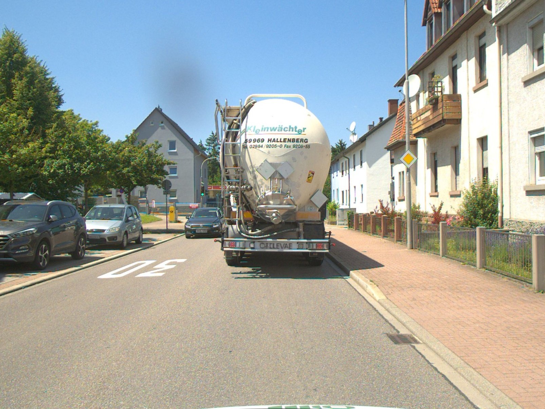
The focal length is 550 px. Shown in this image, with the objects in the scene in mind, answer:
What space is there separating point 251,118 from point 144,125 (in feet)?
192

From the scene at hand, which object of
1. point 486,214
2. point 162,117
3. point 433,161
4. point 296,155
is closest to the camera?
point 296,155

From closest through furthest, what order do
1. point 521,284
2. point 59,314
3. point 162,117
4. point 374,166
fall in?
point 59,314 < point 521,284 < point 374,166 < point 162,117

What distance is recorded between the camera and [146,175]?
1223 inches

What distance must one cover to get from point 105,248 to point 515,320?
54.4 ft

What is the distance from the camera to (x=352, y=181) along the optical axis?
49327 mm

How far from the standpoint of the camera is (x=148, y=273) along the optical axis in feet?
42.7

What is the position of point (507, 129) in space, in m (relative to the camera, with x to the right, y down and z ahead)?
(7.23, -2.20, 16.76)

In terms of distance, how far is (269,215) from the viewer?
1194 centimetres

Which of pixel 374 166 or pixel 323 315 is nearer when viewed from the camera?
pixel 323 315

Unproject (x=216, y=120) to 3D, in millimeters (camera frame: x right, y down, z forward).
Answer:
(-1170, -1694, 11607)

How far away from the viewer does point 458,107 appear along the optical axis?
2069 centimetres

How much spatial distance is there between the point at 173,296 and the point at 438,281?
4.78 meters

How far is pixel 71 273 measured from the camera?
13735mm

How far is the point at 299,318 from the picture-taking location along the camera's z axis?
759cm

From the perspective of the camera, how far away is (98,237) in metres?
19.8

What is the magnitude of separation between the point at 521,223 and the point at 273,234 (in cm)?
835

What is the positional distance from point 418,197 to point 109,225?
591 inches

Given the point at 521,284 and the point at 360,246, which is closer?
the point at 521,284

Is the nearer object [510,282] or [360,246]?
[510,282]

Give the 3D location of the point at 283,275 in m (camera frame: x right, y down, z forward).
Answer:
(0.26, 1.50, 12.16)

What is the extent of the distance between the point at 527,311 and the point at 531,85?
31.7 feet

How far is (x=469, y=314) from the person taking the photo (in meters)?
7.49
